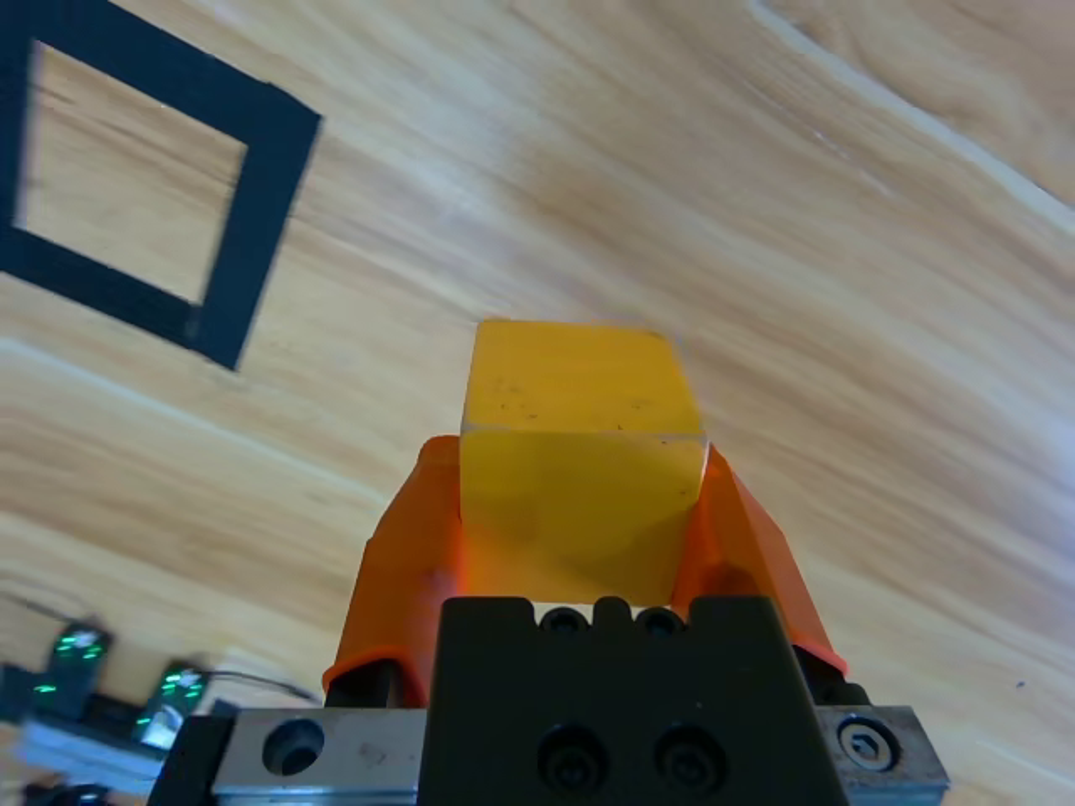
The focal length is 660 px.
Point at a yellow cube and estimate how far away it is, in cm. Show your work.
Pixel: (583, 437)
Edge pixels: (460, 457), (703, 469)
Apparent size = sqrt((703 - 460)^2 + (469 - 457)^2) = 243 px
True size ≈ 4.3 cm
Depth = focal length * true size / apparent size = 660 * 4.3 / 243 = 11.7 cm
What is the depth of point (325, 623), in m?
0.319
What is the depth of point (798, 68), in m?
0.191
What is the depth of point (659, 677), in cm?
7.2
